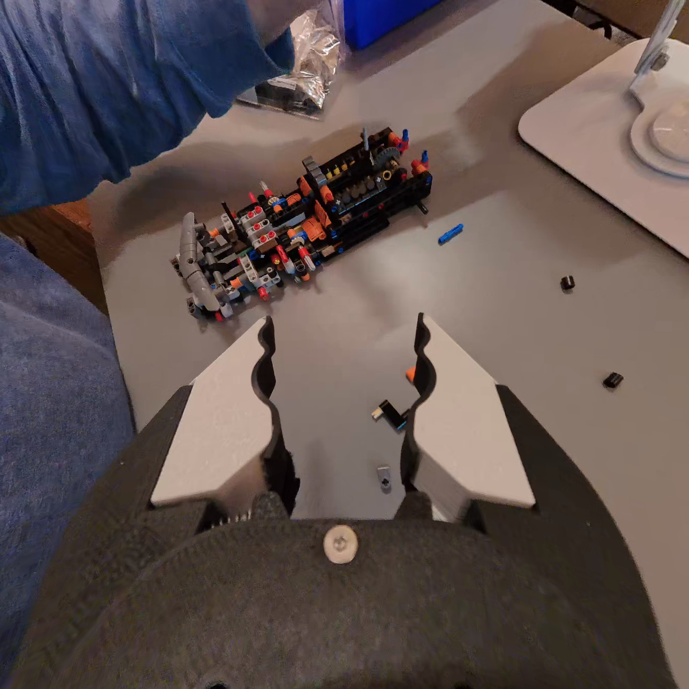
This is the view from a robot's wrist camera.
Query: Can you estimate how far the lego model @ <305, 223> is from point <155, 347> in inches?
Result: Looks like 7.4 inches.
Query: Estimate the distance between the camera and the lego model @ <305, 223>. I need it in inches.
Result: It's roughly 10.5 inches from the lens.
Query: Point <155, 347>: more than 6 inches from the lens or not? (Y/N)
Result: Y
